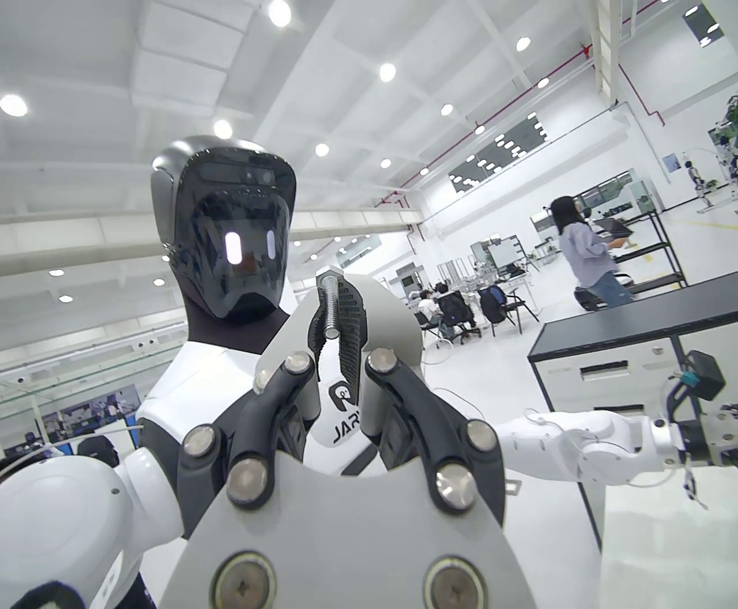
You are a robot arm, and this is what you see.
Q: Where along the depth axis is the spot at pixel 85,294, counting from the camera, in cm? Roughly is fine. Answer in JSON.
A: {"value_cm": 461}
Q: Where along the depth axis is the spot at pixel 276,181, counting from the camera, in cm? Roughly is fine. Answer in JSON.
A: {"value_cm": 34}
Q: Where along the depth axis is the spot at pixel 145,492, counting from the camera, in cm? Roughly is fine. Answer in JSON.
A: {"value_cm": 25}
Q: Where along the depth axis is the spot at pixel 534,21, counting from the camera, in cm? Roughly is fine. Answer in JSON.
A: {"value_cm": 360}
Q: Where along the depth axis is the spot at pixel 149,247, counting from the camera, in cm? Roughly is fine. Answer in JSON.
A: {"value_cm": 388}
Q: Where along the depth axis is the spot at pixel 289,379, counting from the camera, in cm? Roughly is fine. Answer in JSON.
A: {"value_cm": 8}
